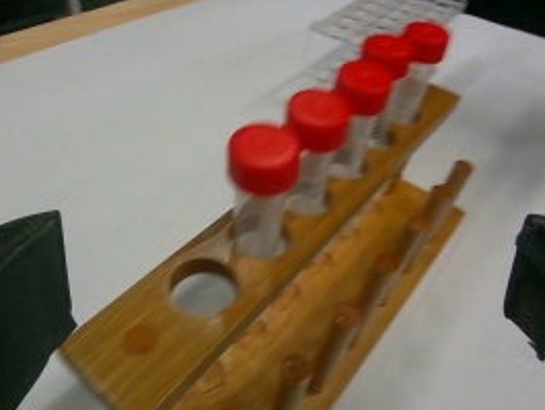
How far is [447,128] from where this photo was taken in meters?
0.397

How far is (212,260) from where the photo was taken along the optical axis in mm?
153

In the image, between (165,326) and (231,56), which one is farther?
(231,56)

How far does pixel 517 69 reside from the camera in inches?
19.71

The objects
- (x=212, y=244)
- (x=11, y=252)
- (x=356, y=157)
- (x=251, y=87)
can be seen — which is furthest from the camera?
(x=251, y=87)

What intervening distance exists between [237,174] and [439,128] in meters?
0.314

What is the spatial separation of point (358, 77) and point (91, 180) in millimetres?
207

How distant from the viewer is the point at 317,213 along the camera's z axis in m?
0.174

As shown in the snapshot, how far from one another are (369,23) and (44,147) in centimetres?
27.1

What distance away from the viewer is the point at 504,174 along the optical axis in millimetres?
358

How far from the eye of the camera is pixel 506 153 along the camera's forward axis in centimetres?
38.0

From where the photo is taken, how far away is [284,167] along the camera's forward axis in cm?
12.6

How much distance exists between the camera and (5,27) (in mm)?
1739

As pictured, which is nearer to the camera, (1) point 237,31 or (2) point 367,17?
(2) point 367,17

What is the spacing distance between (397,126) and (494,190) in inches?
6.13

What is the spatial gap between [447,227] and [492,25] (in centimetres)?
42.4

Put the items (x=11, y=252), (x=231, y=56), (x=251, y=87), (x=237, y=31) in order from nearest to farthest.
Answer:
(x=11, y=252) < (x=251, y=87) < (x=231, y=56) < (x=237, y=31)

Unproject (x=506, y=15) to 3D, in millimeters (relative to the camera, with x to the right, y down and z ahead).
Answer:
(480, -389, 950)

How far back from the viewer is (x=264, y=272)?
0.151 m

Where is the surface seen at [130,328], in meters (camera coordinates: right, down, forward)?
(-0.042, 0.037, 0.130)

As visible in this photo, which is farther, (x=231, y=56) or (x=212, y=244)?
(x=231, y=56)

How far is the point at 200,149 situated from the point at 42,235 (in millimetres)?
266

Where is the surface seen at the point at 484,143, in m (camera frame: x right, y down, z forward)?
(0.177, -0.052, 0.387)
